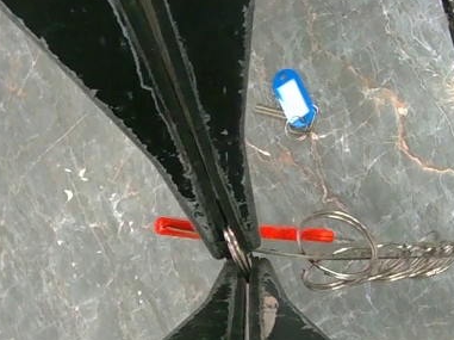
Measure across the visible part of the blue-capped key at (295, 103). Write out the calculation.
Physical span ≈ 5.1 cm
Edges: (280, 70), (308, 129)
Apparent span = √((308 - 280)² + (129 - 70)²) = 65 px
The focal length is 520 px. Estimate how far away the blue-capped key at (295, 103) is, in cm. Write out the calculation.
Distance from the camera = focal length · physical span / apparent span = 520 · 5.1 / 65 = 40.8 cm
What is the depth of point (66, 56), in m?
0.080
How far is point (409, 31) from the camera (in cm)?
36.0
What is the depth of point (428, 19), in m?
0.355
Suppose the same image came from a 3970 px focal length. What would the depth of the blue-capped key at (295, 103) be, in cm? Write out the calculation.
Distance from the camera = focal length · physical span / apparent span = 3970 · 5.1 / 65 = 311.5 cm
